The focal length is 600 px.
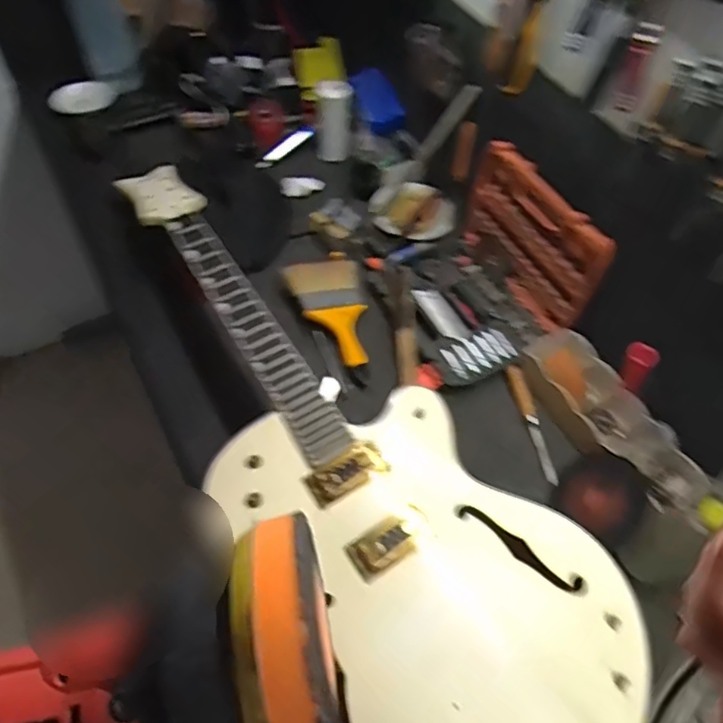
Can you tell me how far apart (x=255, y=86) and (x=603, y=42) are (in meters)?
0.76

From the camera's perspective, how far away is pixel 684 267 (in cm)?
68.6

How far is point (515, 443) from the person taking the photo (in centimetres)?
85.6

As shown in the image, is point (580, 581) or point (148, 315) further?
point (148, 315)

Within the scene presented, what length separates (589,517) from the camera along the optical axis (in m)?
0.75

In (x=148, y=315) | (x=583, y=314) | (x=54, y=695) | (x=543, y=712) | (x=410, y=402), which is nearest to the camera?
(x=54, y=695)

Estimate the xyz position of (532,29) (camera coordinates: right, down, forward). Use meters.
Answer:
(0.205, -0.398, 0.716)

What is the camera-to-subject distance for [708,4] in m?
0.54

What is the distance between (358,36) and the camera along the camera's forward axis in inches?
52.21

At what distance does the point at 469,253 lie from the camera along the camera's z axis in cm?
97.9

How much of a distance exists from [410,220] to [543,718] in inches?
27.29

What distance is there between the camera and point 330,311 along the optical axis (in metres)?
0.91

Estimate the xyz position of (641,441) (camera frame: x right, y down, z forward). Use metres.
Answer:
(0.370, 0.106, 0.786)

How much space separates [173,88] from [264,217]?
36.7 cm

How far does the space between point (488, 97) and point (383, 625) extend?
2.358 ft

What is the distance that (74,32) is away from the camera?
3.489 feet

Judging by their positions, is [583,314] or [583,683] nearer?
[583,683]

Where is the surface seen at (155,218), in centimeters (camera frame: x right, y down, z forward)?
(-31.0, -21.5, 89.8)

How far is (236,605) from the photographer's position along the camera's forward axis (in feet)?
0.93

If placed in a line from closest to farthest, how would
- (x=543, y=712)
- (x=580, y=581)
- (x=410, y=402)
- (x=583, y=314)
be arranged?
(x=543, y=712) < (x=580, y=581) < (x=410, y=402) < (x=583, y=314)

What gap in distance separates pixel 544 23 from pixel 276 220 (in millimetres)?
519

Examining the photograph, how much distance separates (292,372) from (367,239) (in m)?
0.34

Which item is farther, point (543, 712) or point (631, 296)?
point (631, 296)
